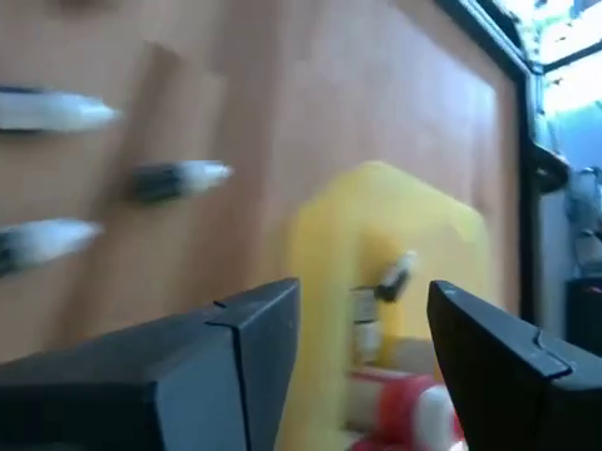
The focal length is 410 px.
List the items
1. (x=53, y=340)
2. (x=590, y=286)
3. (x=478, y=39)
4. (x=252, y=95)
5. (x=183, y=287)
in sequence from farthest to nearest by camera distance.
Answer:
(x=590, y=286)
(x=478, y=39)
(x=252, y=95)
(x=183, y=287)
(x=53, y=340)

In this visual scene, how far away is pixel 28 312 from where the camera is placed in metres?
0.17

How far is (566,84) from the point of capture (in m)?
3.00

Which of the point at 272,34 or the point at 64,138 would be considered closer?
the point at 64,138

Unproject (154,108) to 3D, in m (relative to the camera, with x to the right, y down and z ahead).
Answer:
(-0.076, -0.061, 0.217)

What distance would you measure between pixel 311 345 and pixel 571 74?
12.394 ft

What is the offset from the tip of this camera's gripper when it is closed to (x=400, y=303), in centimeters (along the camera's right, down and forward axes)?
(5.6, 4.0, 19.0)

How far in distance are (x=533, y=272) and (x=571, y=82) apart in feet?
11.47

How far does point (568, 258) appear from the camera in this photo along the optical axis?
8.526ft

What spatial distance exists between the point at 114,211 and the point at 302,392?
0.13 metres

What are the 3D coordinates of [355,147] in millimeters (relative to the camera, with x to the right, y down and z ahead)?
(42, -59, 304)

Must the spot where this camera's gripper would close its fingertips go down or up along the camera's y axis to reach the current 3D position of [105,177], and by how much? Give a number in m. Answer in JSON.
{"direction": "up", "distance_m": 0.042}

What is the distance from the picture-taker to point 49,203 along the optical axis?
0.18 metres

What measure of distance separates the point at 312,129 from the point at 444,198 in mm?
101

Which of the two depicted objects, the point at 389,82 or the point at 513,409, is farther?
the point at 389,82

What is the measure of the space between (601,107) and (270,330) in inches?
173.35

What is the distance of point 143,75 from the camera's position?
0.711ft

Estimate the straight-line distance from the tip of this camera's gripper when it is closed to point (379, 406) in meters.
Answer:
0.12

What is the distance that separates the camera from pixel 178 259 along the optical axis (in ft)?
0.69

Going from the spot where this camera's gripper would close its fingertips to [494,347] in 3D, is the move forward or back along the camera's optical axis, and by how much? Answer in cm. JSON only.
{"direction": "back", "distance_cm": 3.9}

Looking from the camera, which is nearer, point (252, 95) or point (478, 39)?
point (252, 95)

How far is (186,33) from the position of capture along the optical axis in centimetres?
23.5

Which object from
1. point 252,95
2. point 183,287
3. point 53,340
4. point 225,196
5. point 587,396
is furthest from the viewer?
point 252,95

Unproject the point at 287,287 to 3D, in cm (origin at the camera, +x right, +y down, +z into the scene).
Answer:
(-0.3, 1.5, 9.9)

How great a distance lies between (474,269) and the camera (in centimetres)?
27.9

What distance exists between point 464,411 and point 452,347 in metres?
0.01

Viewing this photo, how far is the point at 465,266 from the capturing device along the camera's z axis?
0.28 meters
